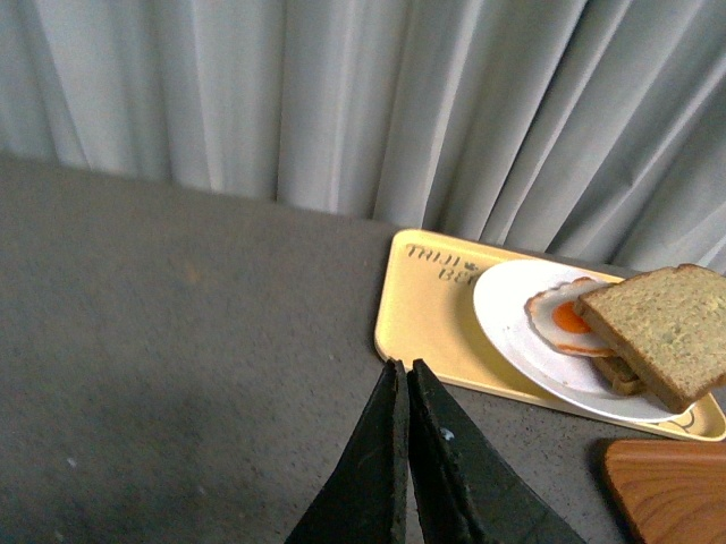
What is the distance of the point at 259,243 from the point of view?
0.507m

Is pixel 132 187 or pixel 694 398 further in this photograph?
pixel 132 187

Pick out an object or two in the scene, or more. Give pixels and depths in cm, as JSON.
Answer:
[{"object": "fried egg", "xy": [563, 321], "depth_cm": 43.1}]

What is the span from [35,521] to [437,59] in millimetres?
484

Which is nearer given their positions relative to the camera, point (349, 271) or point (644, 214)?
point (349, 271)

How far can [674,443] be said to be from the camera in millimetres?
357

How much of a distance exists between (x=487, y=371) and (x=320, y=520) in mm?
355

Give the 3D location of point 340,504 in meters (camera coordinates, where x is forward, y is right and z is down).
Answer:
(0.060, -0.003, 0.030)

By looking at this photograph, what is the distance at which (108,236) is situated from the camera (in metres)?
0.471

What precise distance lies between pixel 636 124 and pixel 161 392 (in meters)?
0.539

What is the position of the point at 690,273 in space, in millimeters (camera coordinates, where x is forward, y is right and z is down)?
(417, 305, -4)

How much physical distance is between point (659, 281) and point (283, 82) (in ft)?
1.433

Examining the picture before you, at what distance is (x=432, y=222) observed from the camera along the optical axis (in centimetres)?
61.5

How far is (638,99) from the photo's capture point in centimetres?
45.1

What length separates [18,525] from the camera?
0.241 m

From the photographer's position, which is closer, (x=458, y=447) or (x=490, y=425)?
(x=458, y=447)

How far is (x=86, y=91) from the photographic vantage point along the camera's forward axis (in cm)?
50.3

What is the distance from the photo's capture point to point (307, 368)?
362mm
